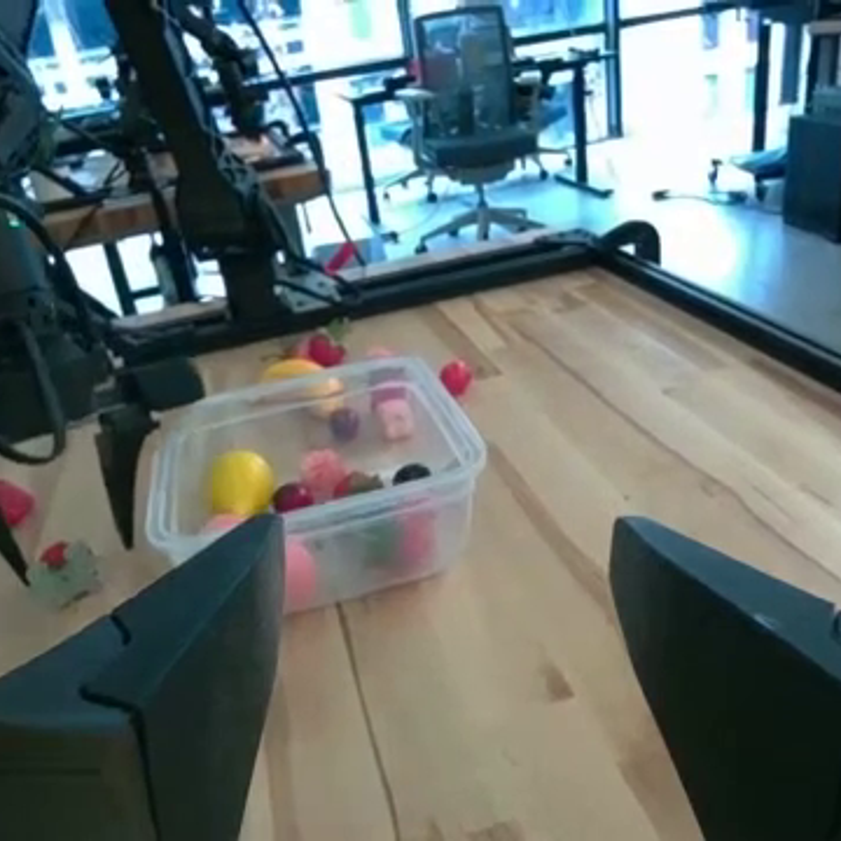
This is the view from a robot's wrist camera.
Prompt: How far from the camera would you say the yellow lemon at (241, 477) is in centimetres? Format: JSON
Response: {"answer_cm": 44.3}

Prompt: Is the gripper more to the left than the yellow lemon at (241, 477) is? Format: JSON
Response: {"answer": false}

